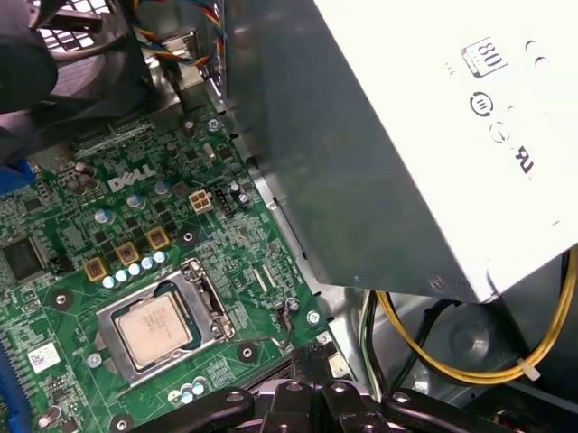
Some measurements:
measured depth of the surface at x=267, y=107:
15.6 cm.
depth to the grey power supply near x=380, y=163:
9.2 cm.
camera range to the surface at x=14, y=194:
19.8 cm.
the surface at x=69, y=102 camera range:
15.0 cm.
sensor-to-surface at x=298, y=191 distance:
17.6 cm.
